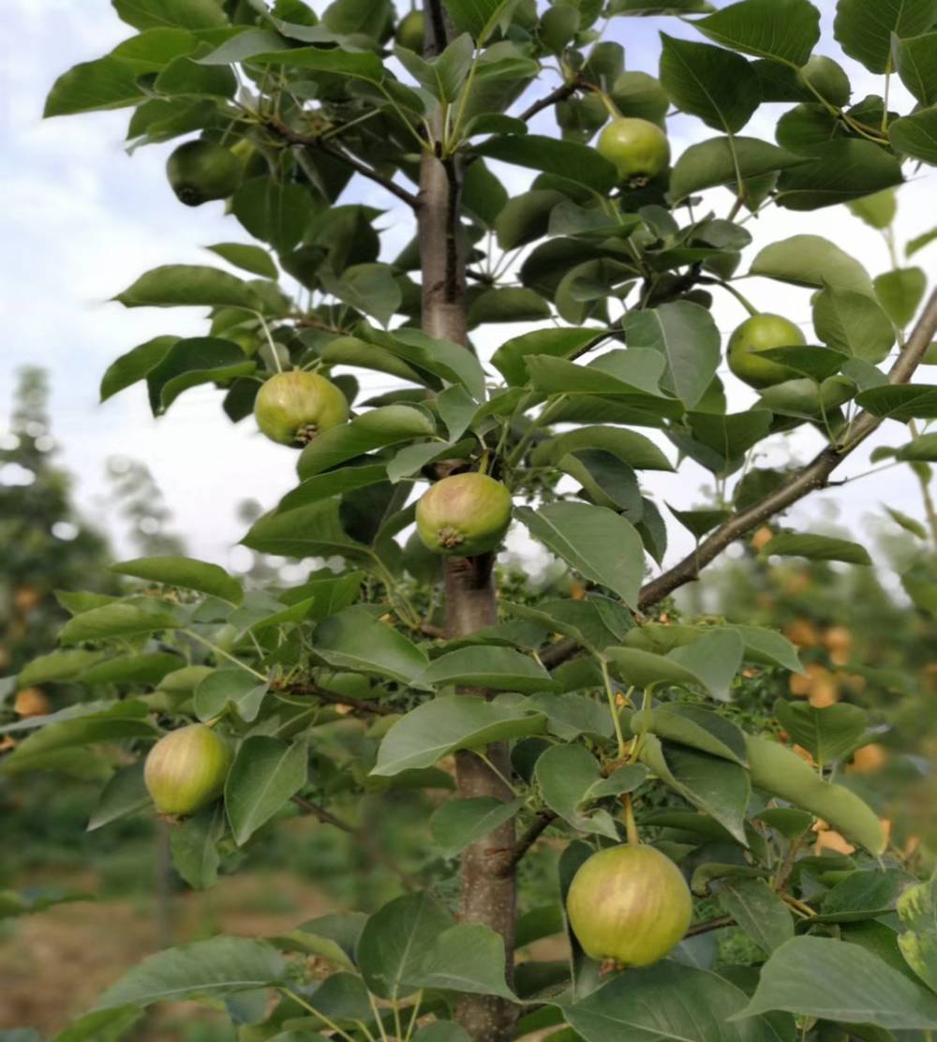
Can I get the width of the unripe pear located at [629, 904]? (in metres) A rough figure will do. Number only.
0.05

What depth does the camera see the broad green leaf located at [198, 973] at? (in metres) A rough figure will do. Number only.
0.72

